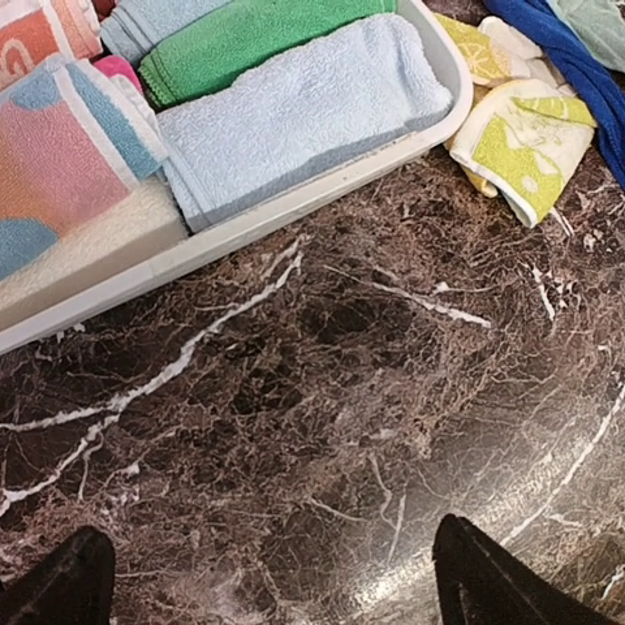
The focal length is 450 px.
- Compared with the right side of the image, does the left side show more or less of the blue towel at column 624, row 129?
- Less.
- Scanning this image right to left, as in Arabic, would you reach the mint towel at column 199, row 61 before or after the centre?
- After.
